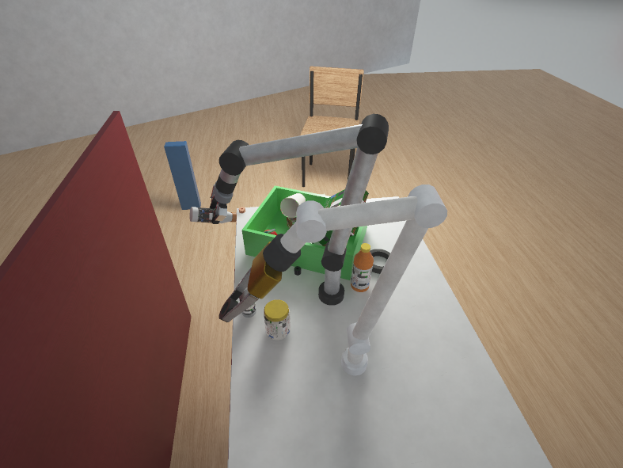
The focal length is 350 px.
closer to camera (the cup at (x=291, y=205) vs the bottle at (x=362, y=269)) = bottle
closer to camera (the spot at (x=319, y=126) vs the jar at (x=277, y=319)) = jar at (x=277, y=319)
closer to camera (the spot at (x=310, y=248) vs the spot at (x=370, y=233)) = spot at (x=310, y=248)
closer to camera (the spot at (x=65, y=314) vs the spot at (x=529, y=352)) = spot at (x=65, y=314)
